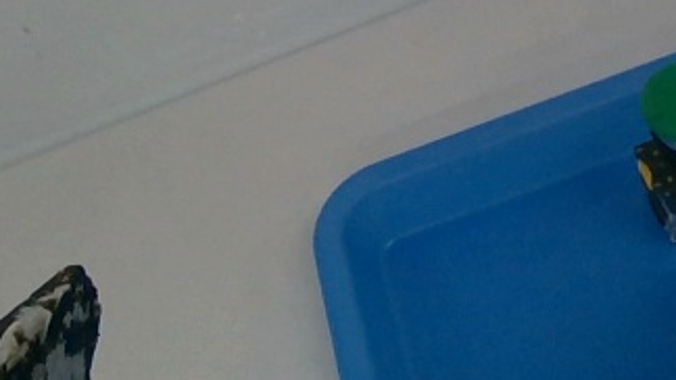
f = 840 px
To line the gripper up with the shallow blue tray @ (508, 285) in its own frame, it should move 51 mm right and 176 mm down.
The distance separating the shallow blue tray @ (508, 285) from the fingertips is 263 mm.
